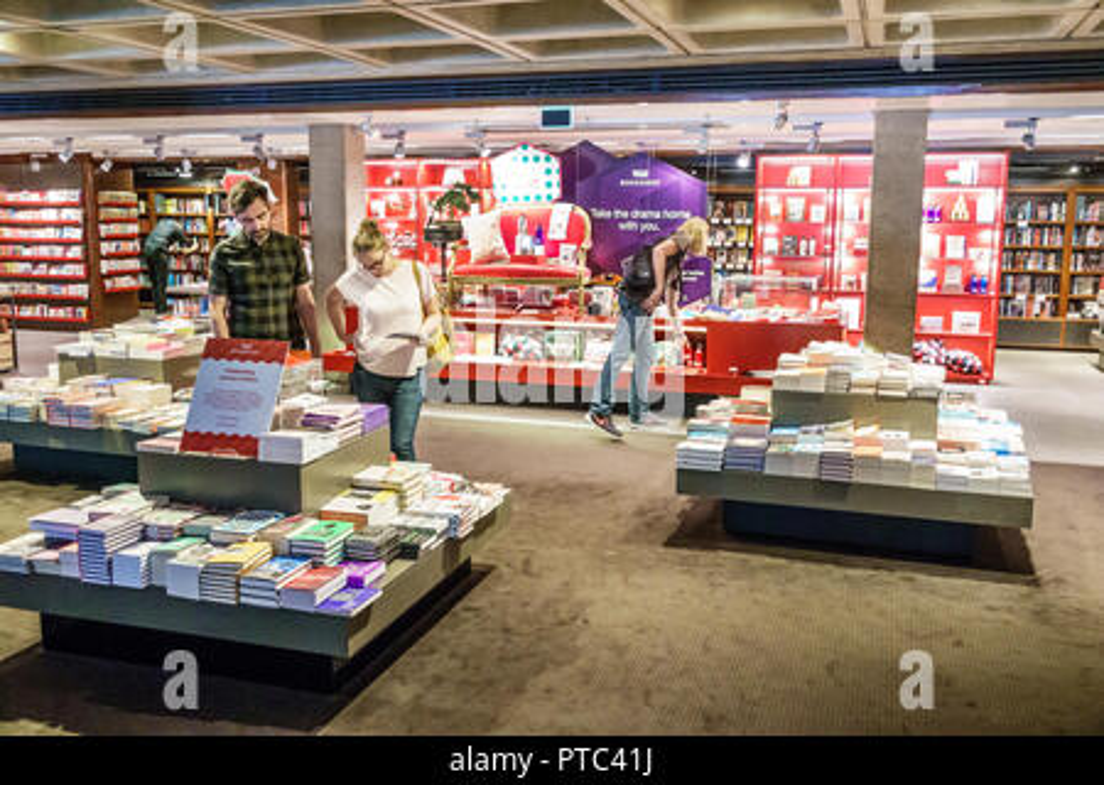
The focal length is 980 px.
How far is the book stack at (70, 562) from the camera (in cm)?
348.0
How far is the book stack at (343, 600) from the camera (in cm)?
325.0
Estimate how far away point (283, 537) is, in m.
3.443
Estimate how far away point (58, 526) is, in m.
3.607
